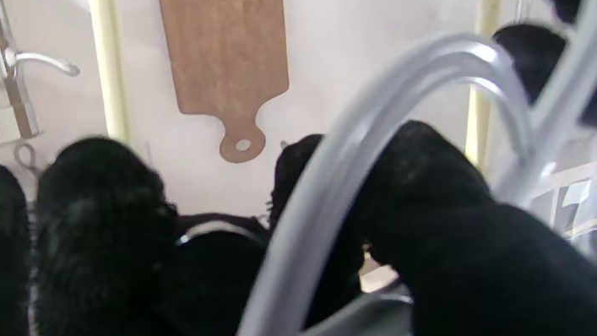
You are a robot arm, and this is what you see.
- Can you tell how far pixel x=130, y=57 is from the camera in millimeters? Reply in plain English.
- The distance from the camera to pixel x=130, y=57 is 465 millimeters.
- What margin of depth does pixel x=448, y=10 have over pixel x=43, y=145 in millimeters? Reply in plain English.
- The camera's distance to pixel x=448, y=10 is greater than its distance to pixel x=43, y=145 by 345 millimeters.
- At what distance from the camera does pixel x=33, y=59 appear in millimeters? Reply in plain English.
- The distance from the camera to pixel x=33, y=59 is 409 millimeters.
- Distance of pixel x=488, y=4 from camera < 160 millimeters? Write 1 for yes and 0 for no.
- 0
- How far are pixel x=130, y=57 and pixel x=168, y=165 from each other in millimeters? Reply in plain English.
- The distance from pixel x=130, y=57 to pixel x=168, y=165 is 123 millimeters.
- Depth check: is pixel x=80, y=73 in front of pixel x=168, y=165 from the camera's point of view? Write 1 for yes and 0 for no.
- 1
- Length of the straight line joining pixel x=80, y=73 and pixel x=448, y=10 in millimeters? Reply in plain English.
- The distance of pixel x=80, y=73 from pixel x=448, y=10 is about 560 millimeters.
